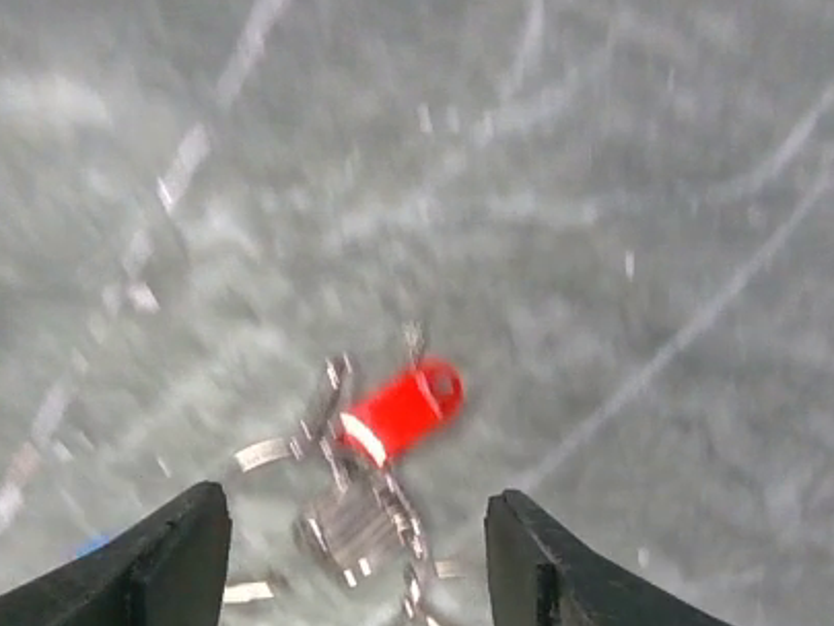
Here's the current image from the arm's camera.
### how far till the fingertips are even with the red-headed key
9.4 centimeters

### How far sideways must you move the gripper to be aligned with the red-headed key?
Right by 0.8 centimeters

